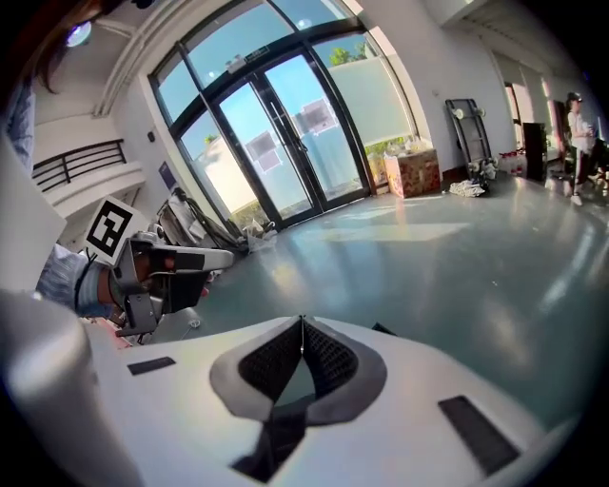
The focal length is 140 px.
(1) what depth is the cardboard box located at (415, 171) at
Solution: about 1.35 m
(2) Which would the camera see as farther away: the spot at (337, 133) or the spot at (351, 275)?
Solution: the spot at (337, 133)
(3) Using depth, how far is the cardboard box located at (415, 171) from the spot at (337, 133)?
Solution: about 1.13 m
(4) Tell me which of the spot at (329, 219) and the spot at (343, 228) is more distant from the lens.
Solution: the spot at (329, 219)
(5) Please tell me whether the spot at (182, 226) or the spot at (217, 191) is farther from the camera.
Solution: the spot at (217, 191)
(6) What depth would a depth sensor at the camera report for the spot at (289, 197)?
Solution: about 2.22 m
